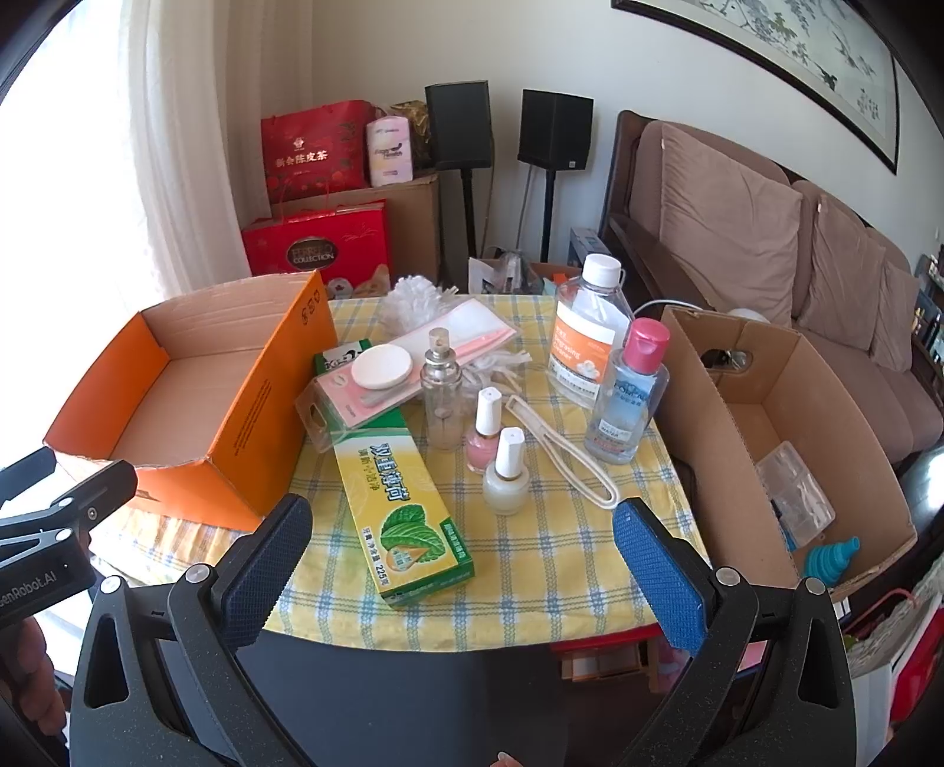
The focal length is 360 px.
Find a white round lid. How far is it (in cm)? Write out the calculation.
Position in the image: (384, 366)
Edge pixels: (353, 379), (409, 355)
Apparent size = √((409 - 353)² + (379 - 355)²) = 61 px
Physical size ≈ 4.7 cm
Depth = focal length · physical size / apparent size = 360 · 4.7 / 61 = 27.7 cm
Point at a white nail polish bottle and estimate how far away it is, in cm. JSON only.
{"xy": [506, 480], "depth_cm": 22.5}
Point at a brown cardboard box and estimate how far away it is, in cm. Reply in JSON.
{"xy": [719, 422], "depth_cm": 24.3}
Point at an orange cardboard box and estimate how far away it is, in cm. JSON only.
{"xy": [194, 387], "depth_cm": 35.1}
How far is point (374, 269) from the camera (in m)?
0.707
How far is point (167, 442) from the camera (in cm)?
29.0
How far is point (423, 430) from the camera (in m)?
0.306
